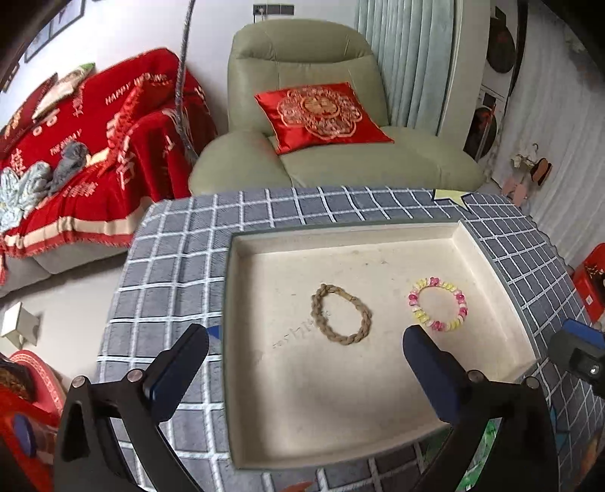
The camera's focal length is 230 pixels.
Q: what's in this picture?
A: Two robot grippers reach toward a shallow tray holding a braided brown loop and a pink-and-yellow beaded bracelet, with an armchair and a sofa draped in red behind.
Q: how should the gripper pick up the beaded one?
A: pinch the band gently from above
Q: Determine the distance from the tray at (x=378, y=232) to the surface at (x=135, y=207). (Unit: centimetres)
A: ~72.9 cm
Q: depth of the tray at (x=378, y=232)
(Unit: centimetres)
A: ~25.6 cm
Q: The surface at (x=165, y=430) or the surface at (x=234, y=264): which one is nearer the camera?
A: the surface at (x=165, y=430)
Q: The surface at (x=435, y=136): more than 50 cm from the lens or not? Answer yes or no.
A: yes
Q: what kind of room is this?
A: a home living room
